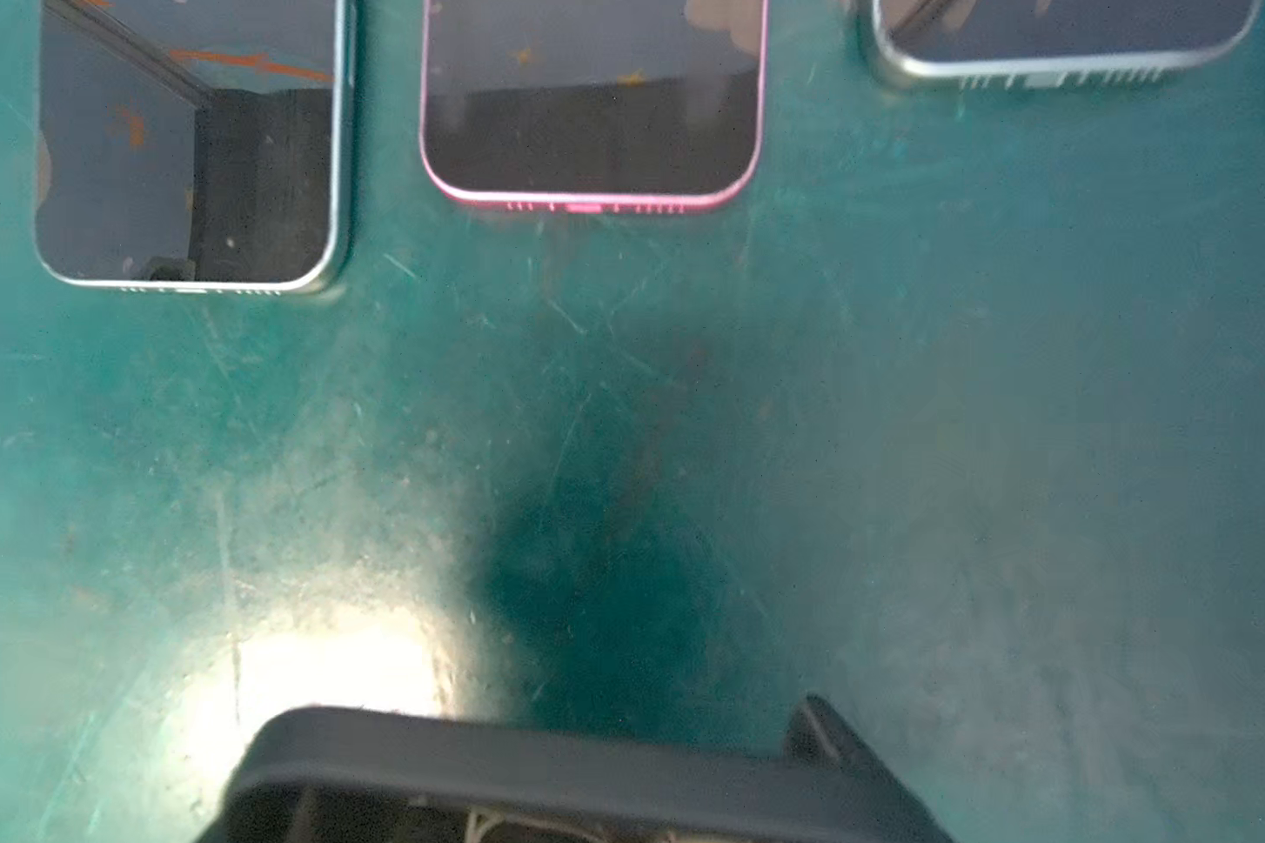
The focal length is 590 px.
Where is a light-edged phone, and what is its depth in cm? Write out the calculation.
Location: (596, 28)
Opposite edges: (422, 62), (763, 68)
Span in the image = √((763 − 422)² + (68 − 62)²) = 341 px
Physical span ≈ 7.2 cm
Depth = focal length × physical span ÷ span in the image = 590 × 7.2 ÷ 341 = 12.5 cm
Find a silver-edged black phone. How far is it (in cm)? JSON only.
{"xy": [991, 3], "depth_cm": 11.9}
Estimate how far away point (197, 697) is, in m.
0.13
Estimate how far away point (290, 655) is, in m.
0.13
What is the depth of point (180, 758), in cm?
13.3
